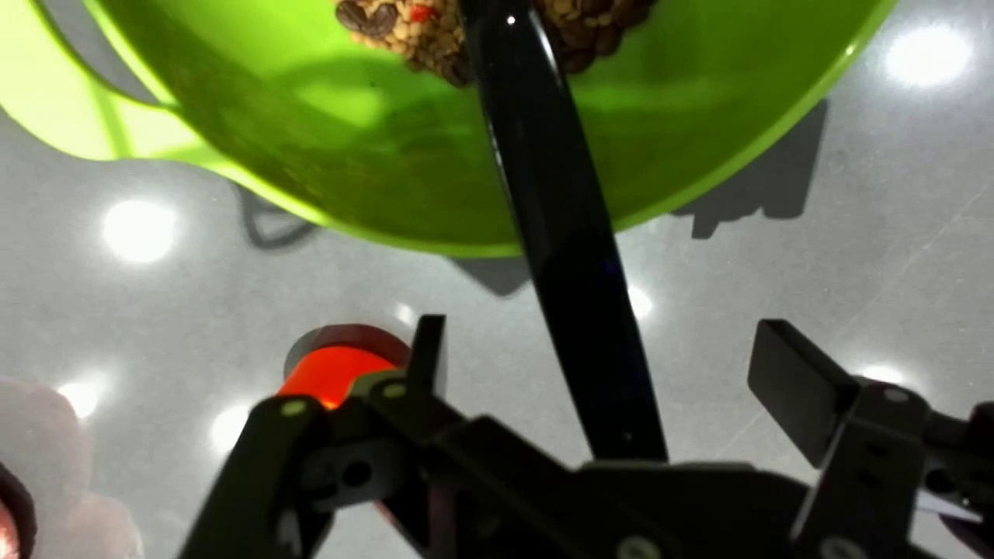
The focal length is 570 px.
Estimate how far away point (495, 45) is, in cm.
11.9
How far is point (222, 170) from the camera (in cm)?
13.4
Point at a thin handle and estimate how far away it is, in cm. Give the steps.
Location: (530, 111)
Edge pixels: (523, 242), (608, 216)
Apparent size = √((608 - 523)² + (242 - 216)²) = 89 px
Physical size ≈ 1.9 cm
Depth = focal length × physical size / apparent size = 570 × 1.9 / 89 = 12.2 cm
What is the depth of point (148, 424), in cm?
27.7
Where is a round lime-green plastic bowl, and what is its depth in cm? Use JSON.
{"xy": [298, 111], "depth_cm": 17.4}
